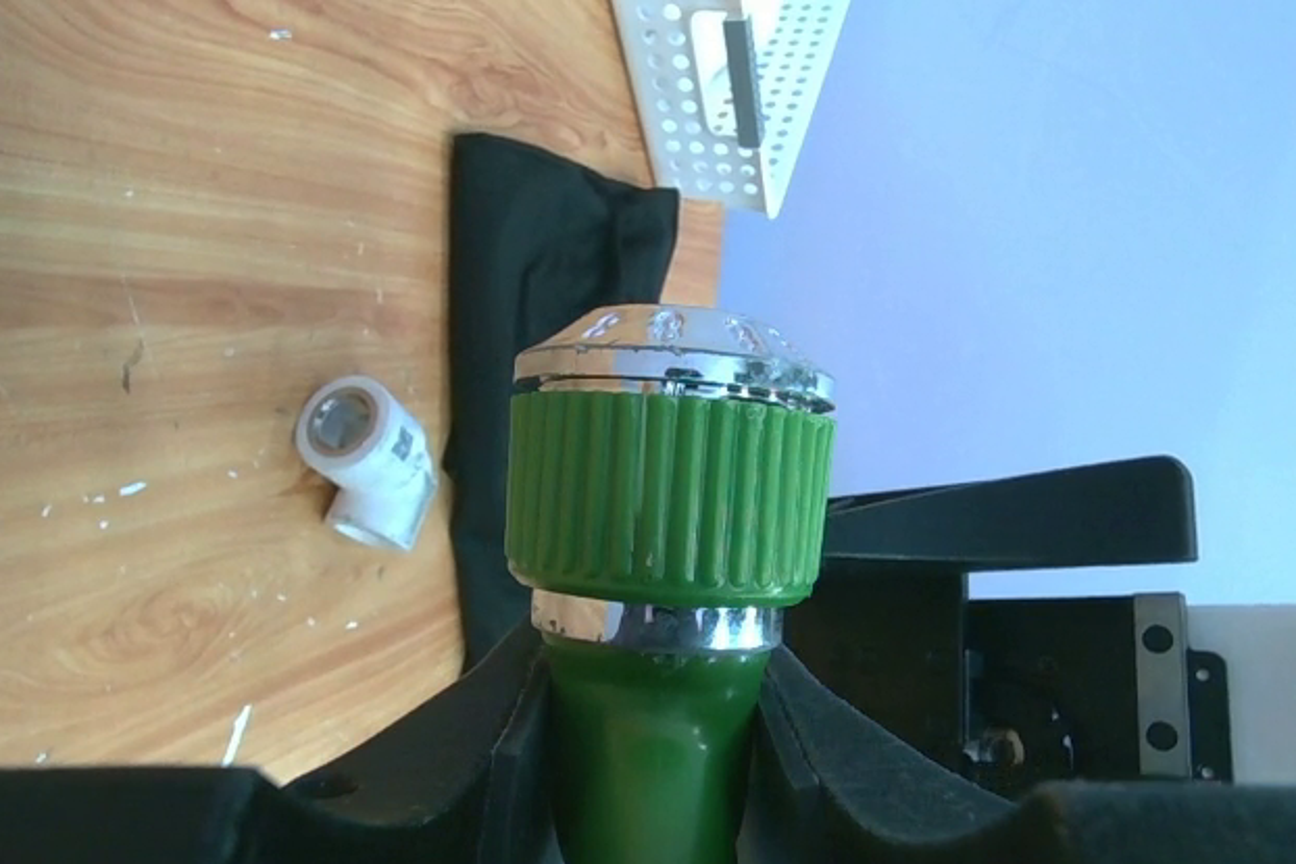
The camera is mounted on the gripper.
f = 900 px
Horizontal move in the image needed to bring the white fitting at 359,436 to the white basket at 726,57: right.
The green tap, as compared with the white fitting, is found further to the right in the image.
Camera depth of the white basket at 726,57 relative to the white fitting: farther.
